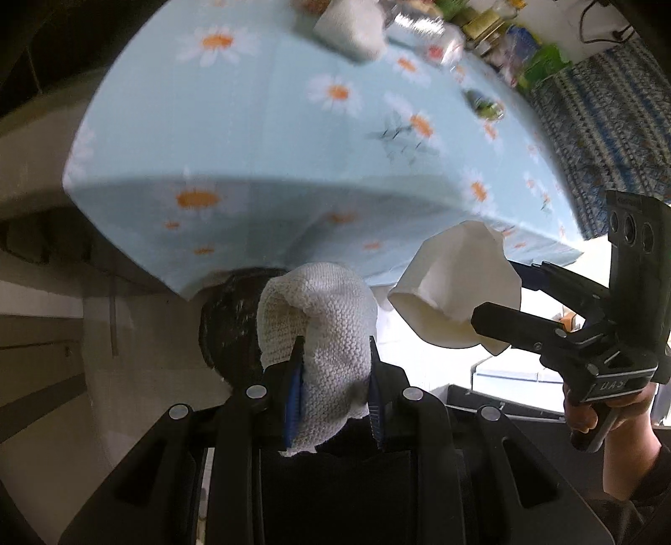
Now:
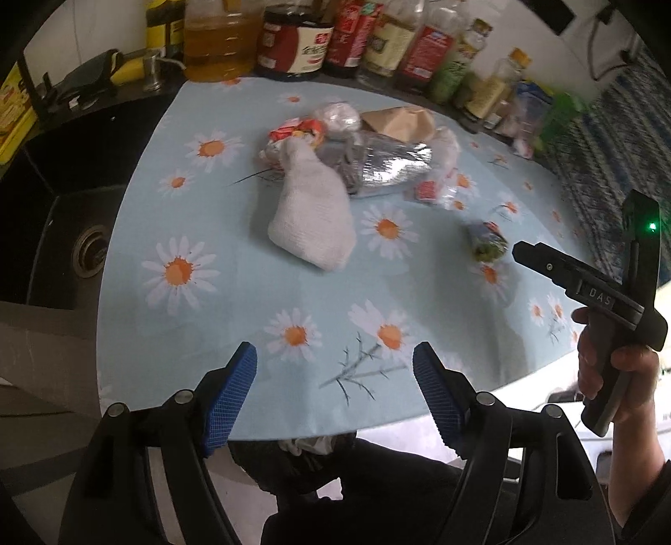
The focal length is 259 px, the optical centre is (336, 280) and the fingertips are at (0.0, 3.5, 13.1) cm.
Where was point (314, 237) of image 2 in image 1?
[361, 28]
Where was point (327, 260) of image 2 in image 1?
[368, 48]
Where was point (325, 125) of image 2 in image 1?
out of view
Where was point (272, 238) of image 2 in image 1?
[319, 29]
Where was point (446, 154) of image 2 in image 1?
[452, 33]
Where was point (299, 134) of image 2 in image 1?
out of view
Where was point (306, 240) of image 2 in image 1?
[355, 27]
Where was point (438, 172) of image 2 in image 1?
[446, 43]
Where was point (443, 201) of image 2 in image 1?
[448, 64]
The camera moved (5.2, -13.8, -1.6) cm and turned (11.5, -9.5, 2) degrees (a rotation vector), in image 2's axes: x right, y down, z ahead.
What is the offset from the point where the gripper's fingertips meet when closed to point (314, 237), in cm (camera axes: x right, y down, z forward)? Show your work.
Match in image 1: (361, 28)
Lens distortion: too large to triangulate
Depth by eye ≈ 17.4 cm
Right of the camera = (x − centre x) × depth / focal length = (314 − 336) × 17.4 / 259 = -1.5 cm
Down from the camera = (y − centre y) × depth / focal length = (237 − 280) × 17.4 / 259 = -2.9 cm
Offset = (right, down, depth) − fingertips = (-1.5, -2.9, 17.4) − (0.0, 3.5, 13.1) = (-1.5, -6.4, 4.3) cm
If I closed now, would that point be between the fingertips? no
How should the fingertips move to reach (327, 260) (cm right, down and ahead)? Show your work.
Match in image 1: (368, 48)
Lens distortion: too large to triangulate
Depth by eye ≈ 18.6 cm
Right of the camera = (x − centre x) × depth / focal length = (327 − 336) × 18.6 / 259 = -0.6 cm
Down from the camera = (y − centre y) × depth / focal length = (260 − 280) × 18.6 / 259 = -1.4 cm
Offset = (right, down, depth) − fingertips = (-0.6, -1.4, 18.6) − (0.0, 3.5, 13.1) = (-0.6, -4.9, 5.5) cm
If I closed now, would that point be between the fingertips? no
